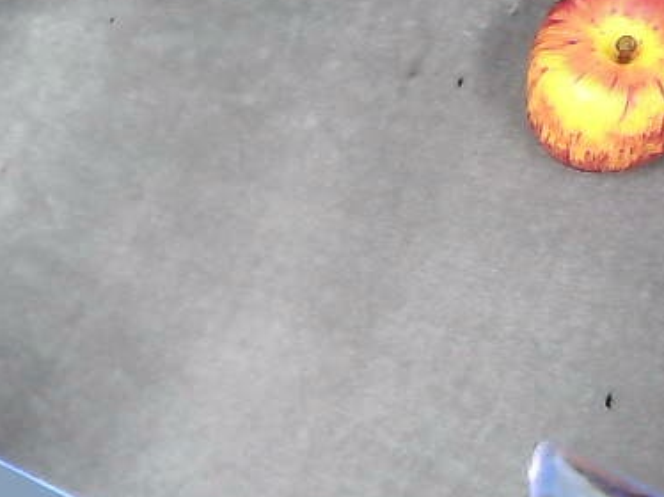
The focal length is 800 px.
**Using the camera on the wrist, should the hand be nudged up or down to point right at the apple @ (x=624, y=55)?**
up

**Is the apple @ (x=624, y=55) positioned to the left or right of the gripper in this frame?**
right

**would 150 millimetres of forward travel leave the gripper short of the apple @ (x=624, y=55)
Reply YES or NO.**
YES

